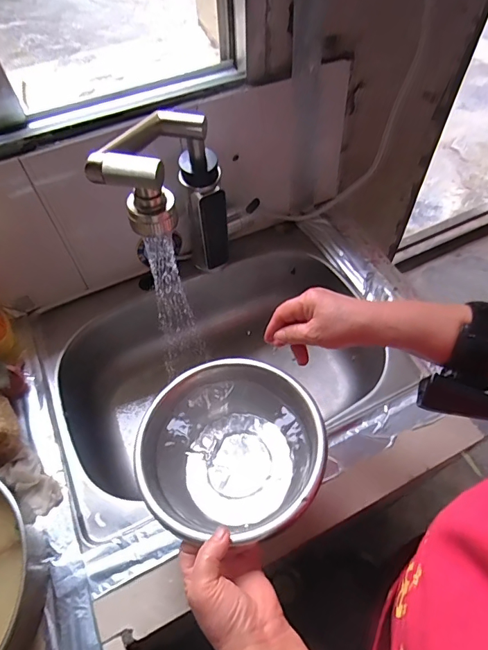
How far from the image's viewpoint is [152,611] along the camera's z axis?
469mm

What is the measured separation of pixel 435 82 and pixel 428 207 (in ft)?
4.59

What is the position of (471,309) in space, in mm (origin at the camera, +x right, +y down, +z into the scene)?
(202, -14, 384)

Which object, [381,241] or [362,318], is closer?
[362,318]

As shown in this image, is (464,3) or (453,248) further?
(453,248)

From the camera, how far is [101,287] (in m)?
0.72

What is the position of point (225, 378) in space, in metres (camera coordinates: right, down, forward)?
(-0.021, 0.063, 0.504)

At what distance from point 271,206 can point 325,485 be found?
0.47 metres

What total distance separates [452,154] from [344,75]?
1.99m

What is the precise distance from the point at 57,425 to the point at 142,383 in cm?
20.5

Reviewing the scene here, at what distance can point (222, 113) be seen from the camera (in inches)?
23.18

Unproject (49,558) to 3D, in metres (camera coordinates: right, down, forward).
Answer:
(-0.226, 0.271, 0.500)

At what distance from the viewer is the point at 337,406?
75.7 cm

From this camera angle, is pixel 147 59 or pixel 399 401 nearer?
pixel 399 401

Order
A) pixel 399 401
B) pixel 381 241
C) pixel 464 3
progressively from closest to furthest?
pixel 399 401, pixel 464 3, pixel 381 241

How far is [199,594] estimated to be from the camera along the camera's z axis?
0.35 meters

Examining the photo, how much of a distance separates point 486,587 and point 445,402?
0.19m

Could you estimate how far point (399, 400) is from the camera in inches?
23.14

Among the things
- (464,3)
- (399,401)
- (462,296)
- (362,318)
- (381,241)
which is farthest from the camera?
(462,296)

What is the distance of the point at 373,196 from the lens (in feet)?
3.20

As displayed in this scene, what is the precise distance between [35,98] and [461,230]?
5.474ft

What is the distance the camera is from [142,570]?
49.1 centimetres

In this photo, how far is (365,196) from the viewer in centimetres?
95.9
